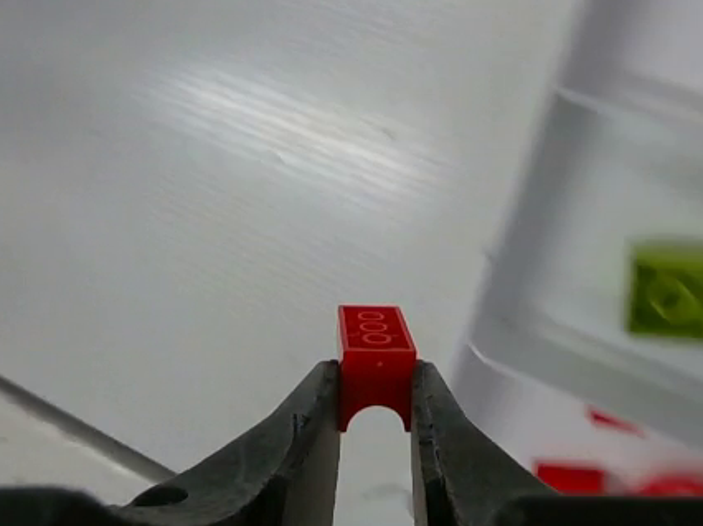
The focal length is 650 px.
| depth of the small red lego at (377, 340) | 14.0 centimeters |
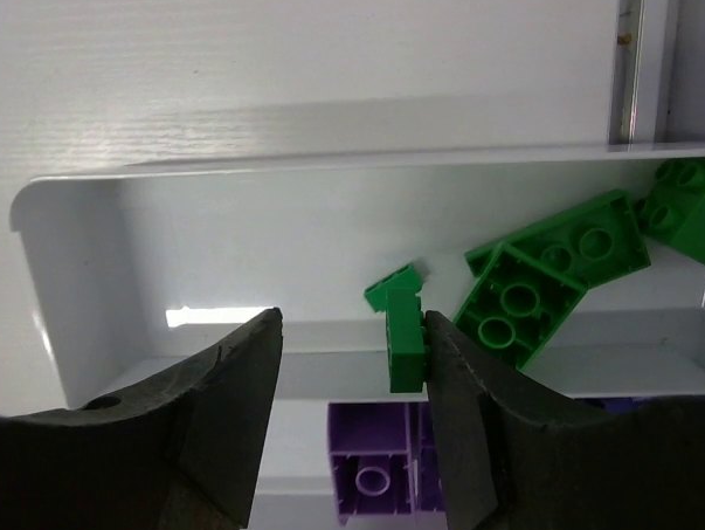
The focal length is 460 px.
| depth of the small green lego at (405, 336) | 13.4 centimeters |
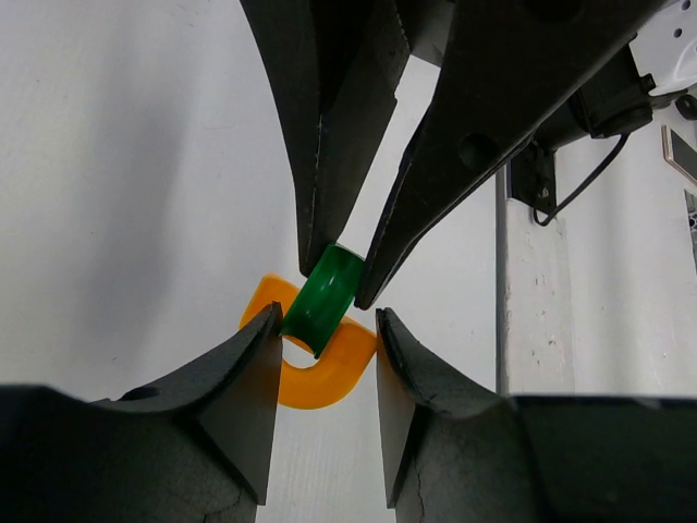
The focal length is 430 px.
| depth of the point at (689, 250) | 72.1 centimeters |
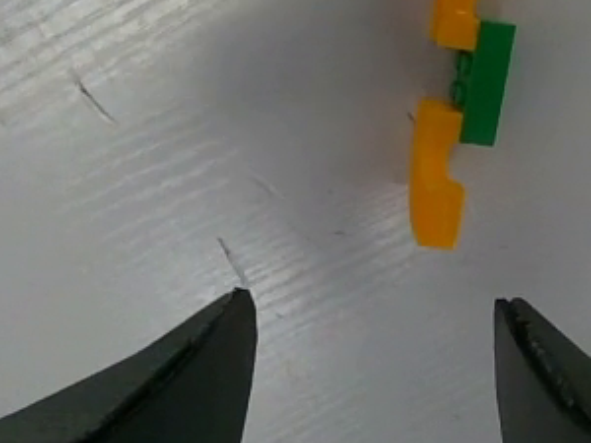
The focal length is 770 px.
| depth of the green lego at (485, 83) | 19.3 centimeters |
